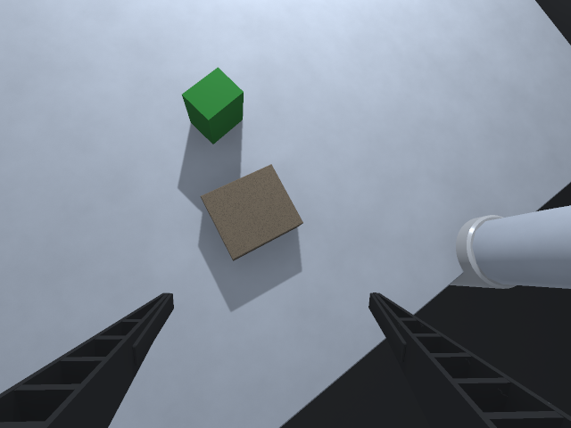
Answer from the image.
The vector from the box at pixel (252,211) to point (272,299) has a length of 0.098 m.
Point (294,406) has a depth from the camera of 0.284 m.
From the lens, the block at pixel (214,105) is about 0.276 m away.
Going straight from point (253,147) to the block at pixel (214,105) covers 0.071 m.
